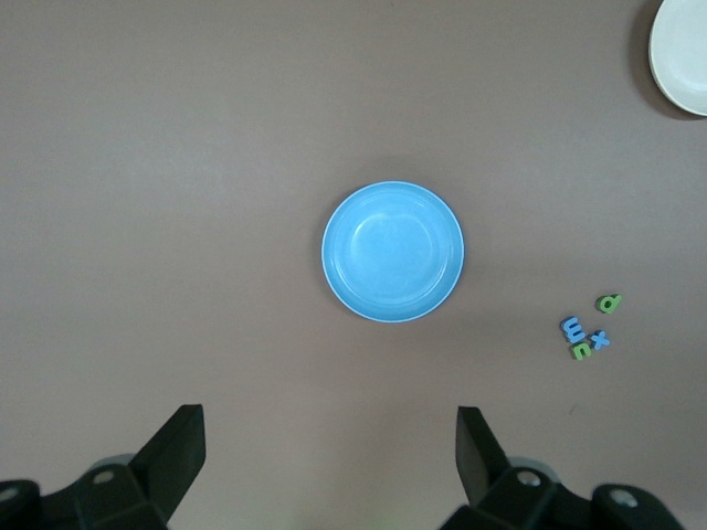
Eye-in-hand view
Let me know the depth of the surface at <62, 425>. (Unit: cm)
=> 65.3 cm
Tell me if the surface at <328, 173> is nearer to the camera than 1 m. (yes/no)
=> yes
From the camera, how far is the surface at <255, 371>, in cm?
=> 64.9 cm
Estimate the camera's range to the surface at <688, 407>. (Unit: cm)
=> 67.3 cm
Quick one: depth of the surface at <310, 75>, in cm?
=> 59.5 cm
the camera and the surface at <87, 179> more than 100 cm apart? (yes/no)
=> no
